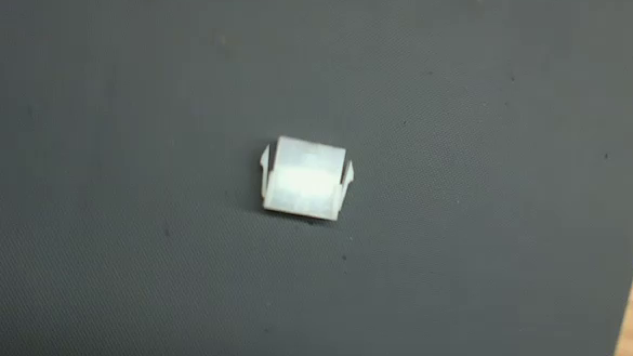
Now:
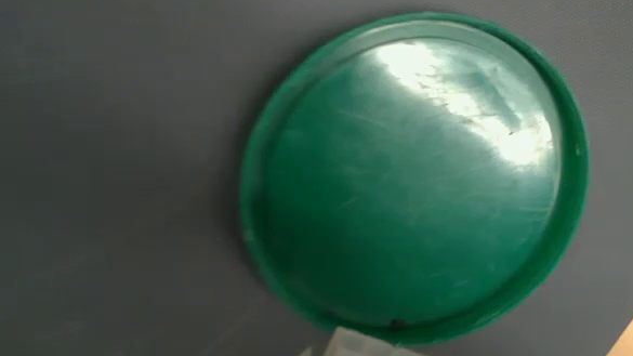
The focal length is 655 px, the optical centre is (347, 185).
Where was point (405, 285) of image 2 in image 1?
out of view
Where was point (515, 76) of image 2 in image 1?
out of view
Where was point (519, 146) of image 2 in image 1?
out of view
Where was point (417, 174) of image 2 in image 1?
out of view
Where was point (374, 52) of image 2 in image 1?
out of view
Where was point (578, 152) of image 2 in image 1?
out of view
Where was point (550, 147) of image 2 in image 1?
out of view
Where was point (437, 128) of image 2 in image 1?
out of view
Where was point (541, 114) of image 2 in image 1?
out of view
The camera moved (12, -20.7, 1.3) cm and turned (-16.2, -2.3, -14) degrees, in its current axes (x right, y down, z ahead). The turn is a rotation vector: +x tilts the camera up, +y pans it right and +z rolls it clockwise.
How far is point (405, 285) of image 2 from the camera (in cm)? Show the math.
In image 1: out of view, so can't triangulate
Depth ≈ 17.8 cm
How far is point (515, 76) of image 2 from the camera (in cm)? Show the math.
In image 1: out of view, so can't triangulate
Depth ≈ 16.3 cm
